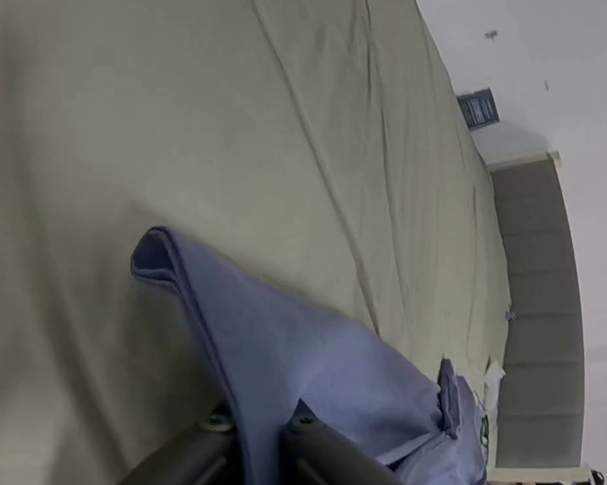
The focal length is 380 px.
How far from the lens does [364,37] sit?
388mm

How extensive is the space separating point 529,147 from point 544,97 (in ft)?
0.912

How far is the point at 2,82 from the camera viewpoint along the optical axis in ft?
0.298

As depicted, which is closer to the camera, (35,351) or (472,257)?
(35,351)

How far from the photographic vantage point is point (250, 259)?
0.628 ft

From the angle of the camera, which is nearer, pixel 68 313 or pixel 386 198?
pixel 68 313

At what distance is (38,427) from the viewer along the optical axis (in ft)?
0.307

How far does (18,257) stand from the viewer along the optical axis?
96 millimetres

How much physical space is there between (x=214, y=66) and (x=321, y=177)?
110 millimetres

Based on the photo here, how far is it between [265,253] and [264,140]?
65 millimetres

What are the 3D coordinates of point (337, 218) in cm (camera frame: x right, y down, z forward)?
(2.5, -1.7, 27.2)

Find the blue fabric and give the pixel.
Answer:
(285, 346)

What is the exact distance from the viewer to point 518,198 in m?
1.326

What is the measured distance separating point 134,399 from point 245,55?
0.192 metres

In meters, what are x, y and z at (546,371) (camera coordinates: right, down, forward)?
(0.784, 0.407, 1.005)

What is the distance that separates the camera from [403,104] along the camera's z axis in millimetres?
479

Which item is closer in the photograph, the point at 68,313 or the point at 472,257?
the point at 68,313

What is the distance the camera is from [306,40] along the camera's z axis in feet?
0.881
